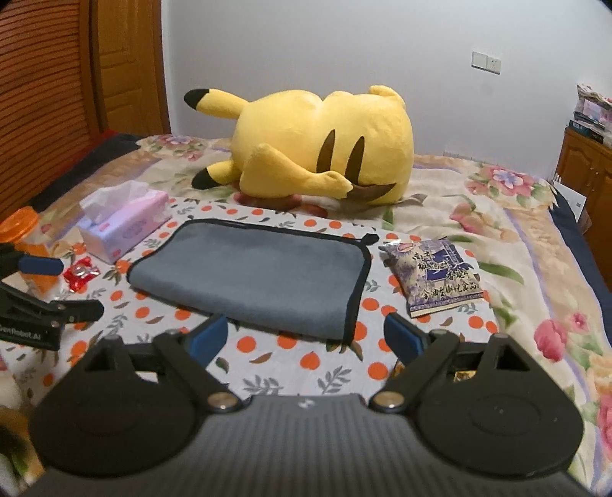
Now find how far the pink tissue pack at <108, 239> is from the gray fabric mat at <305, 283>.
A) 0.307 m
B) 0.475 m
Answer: A
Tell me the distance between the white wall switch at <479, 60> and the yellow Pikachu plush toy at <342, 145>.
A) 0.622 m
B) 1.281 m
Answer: B
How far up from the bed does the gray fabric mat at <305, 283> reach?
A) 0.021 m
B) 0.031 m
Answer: B
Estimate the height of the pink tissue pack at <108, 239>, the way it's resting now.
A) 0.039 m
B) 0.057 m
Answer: B
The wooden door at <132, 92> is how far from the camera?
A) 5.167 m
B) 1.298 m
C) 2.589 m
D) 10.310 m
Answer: B
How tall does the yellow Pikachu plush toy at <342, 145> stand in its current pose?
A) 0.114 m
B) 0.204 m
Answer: B
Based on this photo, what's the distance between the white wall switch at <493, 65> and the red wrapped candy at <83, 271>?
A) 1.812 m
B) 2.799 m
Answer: A
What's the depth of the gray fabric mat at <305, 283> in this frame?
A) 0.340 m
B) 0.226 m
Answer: A
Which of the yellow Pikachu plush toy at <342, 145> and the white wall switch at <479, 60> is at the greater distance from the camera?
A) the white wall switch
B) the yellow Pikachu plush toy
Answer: A
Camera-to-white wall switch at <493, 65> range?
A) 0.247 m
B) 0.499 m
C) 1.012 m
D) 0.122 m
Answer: C
